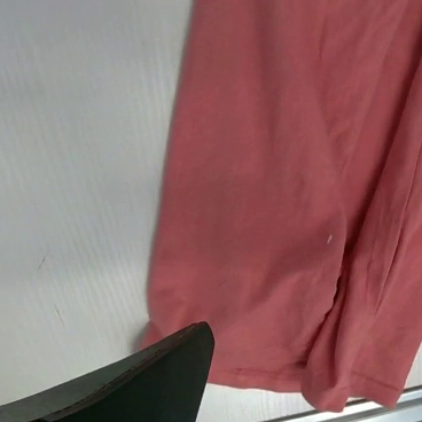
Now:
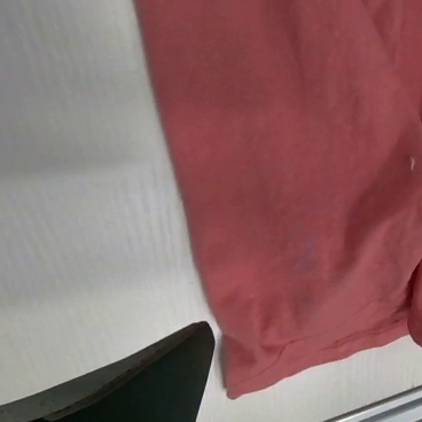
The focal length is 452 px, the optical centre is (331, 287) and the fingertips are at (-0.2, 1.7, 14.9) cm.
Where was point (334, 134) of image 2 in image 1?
[281, 200]
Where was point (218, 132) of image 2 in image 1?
[202, 169]
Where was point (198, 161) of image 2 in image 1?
[182, 184]
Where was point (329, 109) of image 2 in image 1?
[283, 182]
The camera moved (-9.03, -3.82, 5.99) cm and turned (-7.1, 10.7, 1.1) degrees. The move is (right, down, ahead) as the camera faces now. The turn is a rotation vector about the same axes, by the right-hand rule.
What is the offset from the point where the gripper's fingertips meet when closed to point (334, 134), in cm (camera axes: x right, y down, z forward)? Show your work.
In image 1: (281, 200)
Lens distortion: small
With the camera's turn undone = (281, 200) rotated by (7.1, -10.7, -1.1) degrees = (187, 137)
Parallax in x = 187 - 334 = -147 px
Pixels from centre = 187 - 331 = -144 px
Depth = (focal length * move right - pixels from centre * move ahead) / parallax = (452 * (-9.03) - (-144) * 5.99) / (-147) = (-4081.56 - (-862.56)) / (-147) = -3219 / (-147) = 21.9 cm
Right of the camera = (x - centre x) * depth / focal length = (334 - 331) * 21.9 / 452 = 0.1 cm
Down from the camera = (y - centre y) * depth / focal length = (134 - 287) * 21.9 / 452 = -7.4 cm
From the fingertips = (right, down, depth) - fingertips = (0.1, -7.4, 21.9) - (-0.2, 1.7, 14.9) = (0.3, -9.1, 7.0) cm
Between the fingers? no
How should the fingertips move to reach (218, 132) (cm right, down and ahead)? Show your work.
In image 1: (202, 169)
Lens distortion: small
With the camera's turn undone = (202, 169) rotated by (7.1, -10.7, -1.1) degrees = (93, 98)
Parallax in x = 93 - 218 = -125 px
Pixels from centre = 93 - 331 = -238 px
Depth = (focal length * move right - pixels from centre * move ahead) / parallax = (452 * (-9.03) - (-238) * 5.99) / (-125) = (-4081.56 - (-1425.62)) / (-125) = -2655.94 / (-125) = 21.2 cm
Right of the camera = (x - centre x) * depth / focal length = (218 - 331) * 21.2 / 452 = -5.3 cm
Down from the camera = (y - centre y) * depth / focal length = (132 - 287) * 21.2 / 452 = -7.3 cm
From the fingertips = (right, down, depth) - fingertips = (-5.3, -7.3, 21.2) - (-0.2, 1.7, 14.9) = (-5.1, -9.0, 6.3) cm
Between the fingers? no
